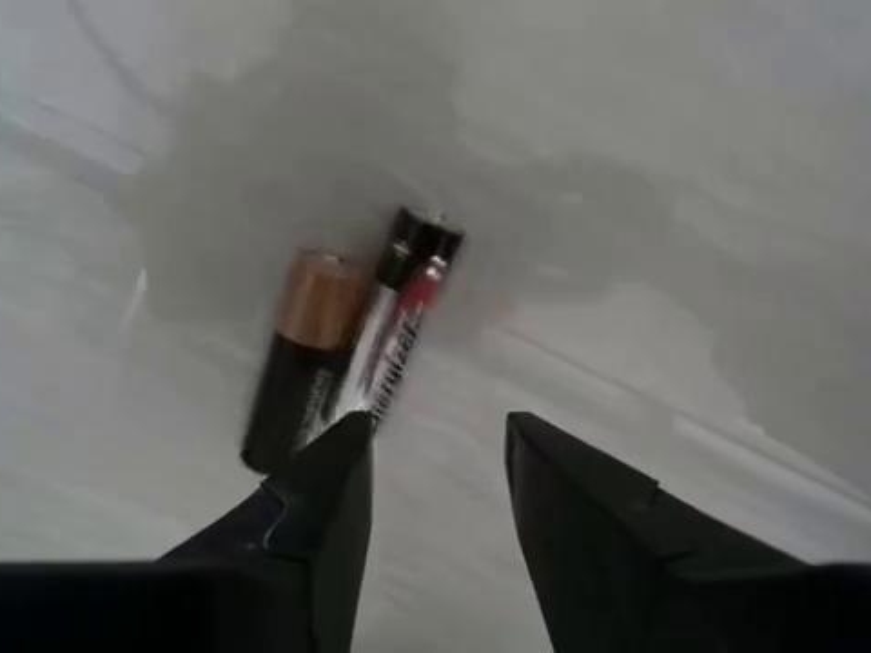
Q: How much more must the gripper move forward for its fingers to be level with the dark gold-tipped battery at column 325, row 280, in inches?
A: 0.7 in.
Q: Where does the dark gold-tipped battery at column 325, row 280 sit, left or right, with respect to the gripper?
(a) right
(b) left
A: (b) left
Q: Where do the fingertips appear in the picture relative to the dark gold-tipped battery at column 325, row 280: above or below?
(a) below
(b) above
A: (a) below
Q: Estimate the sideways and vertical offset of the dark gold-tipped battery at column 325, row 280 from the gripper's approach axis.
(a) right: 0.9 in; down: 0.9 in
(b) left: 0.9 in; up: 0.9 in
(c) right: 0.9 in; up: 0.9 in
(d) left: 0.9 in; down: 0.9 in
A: (b) left: 0.9 in; up: 0.9 in
